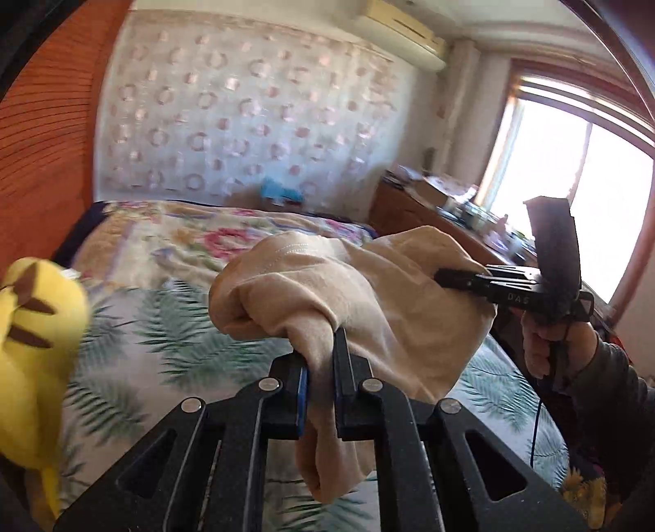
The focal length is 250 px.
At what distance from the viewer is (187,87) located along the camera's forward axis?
1156 mm

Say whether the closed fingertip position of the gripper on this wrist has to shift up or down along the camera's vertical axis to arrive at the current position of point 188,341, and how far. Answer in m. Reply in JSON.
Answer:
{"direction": "down", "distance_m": 0.037}

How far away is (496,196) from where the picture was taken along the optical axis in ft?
5.145

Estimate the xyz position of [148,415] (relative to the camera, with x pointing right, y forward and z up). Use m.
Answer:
(-0.153, 0.160, -0.123)

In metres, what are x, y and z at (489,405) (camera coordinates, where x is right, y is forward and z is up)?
(0.246, 0.276, -0.189)

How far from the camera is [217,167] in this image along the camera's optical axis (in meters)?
1.593

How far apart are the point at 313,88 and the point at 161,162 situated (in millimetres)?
1203

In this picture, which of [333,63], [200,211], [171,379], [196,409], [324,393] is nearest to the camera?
[196,409]

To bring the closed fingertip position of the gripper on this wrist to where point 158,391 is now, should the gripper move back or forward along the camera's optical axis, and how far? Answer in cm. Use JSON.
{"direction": "forward", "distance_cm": 5.3}

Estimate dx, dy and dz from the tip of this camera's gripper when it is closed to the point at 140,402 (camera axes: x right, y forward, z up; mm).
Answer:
(-166, 36, -80)

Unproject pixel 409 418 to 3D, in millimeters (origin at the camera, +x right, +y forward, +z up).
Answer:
(24, 59, -39)

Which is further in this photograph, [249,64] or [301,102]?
[301,102]

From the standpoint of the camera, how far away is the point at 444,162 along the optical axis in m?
1.772

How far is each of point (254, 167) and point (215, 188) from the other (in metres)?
0.323

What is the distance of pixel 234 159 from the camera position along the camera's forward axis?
1.610 m

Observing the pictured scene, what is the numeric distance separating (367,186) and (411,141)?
0.608 metres

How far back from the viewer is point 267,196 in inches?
68.34

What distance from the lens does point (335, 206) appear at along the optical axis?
6.833 ft

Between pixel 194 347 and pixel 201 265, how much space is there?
0.589 metres

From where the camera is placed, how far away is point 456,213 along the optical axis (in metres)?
1.631

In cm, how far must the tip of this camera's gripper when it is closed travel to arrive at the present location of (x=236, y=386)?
14.5

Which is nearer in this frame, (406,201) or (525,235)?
(525,235)

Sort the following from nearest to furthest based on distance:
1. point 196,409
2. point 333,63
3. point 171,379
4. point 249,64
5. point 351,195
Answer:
point 196,409, point 171,379, point 249,64, point 333,63, point 351,195

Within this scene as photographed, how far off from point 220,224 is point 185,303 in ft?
2.714

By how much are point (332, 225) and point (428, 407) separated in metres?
1.337

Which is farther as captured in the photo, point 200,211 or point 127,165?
point 127,165

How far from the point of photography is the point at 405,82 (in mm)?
1583
